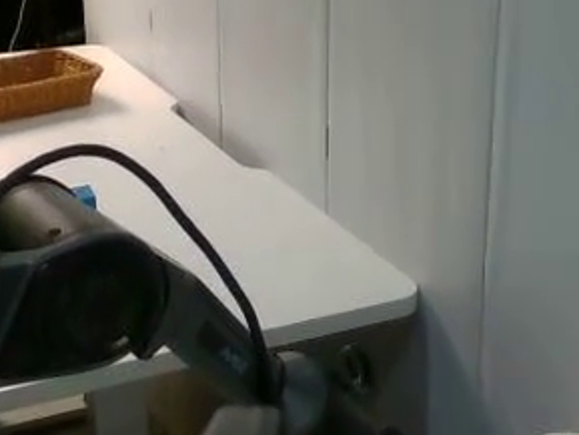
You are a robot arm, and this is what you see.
The spot at pixel 343,113 is how far from the camera in feet?
5.1 feet or so.

Which is the more distant of the spot at pixel 121,341 and the spot at pixel 453,301?
The spot at pixel 453,301 is deeper.

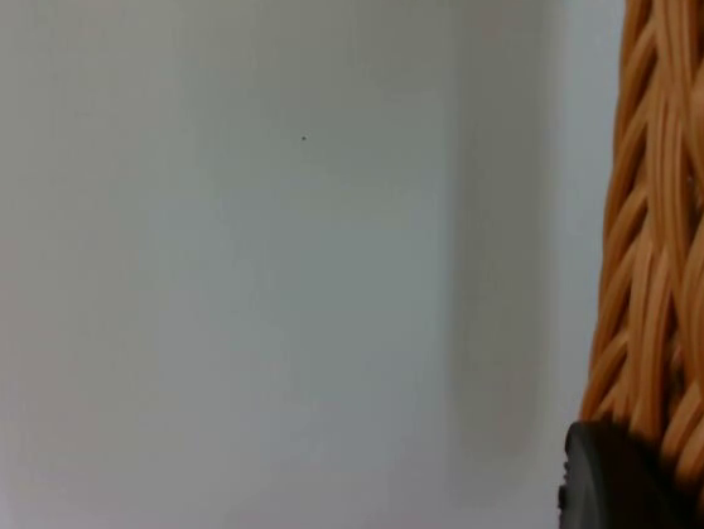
The spot at pixel 211,123 is how far from the camera in feet?
0.8 feet or so.

Which is the more distant of the spot at pixel 365,118 and the spot at pixel 408,466?
The spot at pixel 408,466 is deeper.

